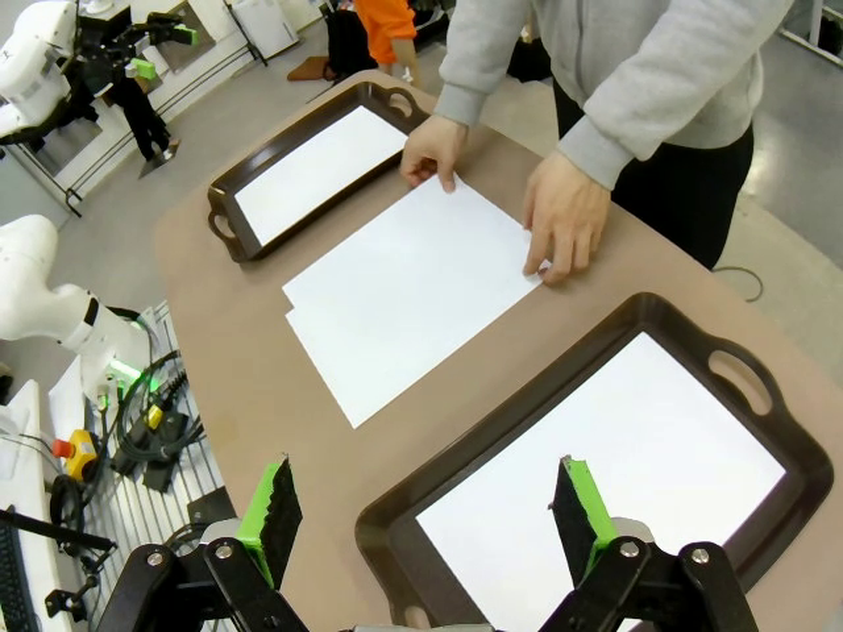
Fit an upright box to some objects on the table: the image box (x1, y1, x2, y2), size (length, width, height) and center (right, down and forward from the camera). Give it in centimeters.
- brown serving tray: [356, 294, 834, 625], [42.8, 29.1, 2.5], [17.0, 17.0, 37.4] cm

